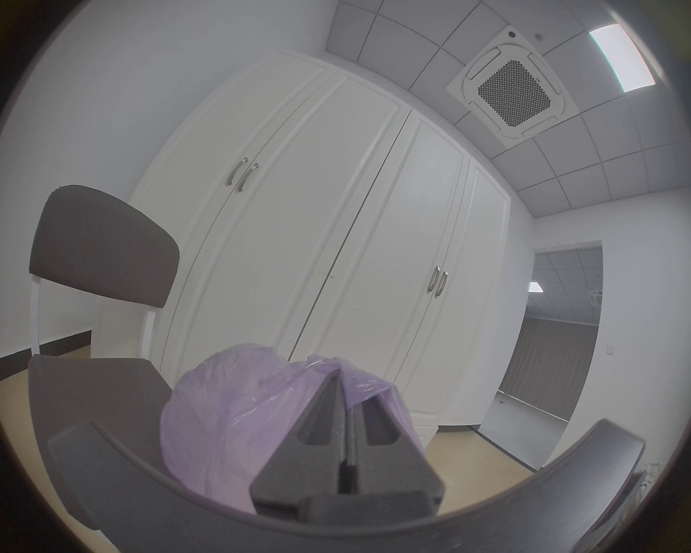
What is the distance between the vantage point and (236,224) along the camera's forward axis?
507 mm

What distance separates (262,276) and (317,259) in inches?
6.94

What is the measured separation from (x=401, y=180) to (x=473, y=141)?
1897mm

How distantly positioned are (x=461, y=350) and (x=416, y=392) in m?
0.279

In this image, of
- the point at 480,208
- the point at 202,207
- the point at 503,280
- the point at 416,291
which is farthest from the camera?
the point at 503,280

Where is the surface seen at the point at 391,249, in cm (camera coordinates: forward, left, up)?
(63.6, -15.9, 9.8)

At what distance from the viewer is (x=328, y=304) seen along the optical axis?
1.902 ft

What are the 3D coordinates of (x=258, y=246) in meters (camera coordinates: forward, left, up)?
(0.526, 0.261, 0.094)

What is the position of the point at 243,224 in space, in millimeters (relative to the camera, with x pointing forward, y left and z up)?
(513, 312, 161)

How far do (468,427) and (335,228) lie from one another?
102.57 inches

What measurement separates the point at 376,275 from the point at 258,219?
0.418m

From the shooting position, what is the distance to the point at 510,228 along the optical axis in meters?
1.662

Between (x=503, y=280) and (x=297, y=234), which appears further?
(x=503, y=280)

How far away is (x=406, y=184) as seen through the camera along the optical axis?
65.6cm

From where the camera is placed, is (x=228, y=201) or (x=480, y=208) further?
(x=480, y=208)

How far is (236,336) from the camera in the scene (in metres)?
0.507

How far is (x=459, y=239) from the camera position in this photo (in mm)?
724

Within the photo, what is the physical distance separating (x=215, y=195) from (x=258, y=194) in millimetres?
146

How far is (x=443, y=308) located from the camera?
27.50 inches

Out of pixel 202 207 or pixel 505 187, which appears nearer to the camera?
pixel 202 207

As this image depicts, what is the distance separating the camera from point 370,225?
2.023 ft

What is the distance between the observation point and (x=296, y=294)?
1.819ft

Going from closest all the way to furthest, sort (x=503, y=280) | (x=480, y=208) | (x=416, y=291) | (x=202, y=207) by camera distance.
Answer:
(x=202, y=207), (x=416, y=291), (x=480, y=208), (x=503, y=280)
